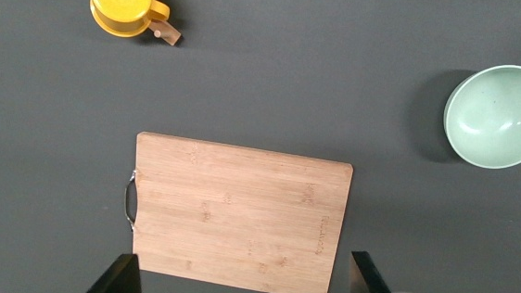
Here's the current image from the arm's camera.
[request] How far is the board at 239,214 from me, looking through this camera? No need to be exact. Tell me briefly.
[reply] Close to 57 cm.
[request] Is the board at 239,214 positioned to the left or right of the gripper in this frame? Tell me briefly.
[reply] Left, as far as I can tell.
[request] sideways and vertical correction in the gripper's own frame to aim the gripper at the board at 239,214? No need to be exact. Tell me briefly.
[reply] The gripper should go 4 cm left and 9 cm down.
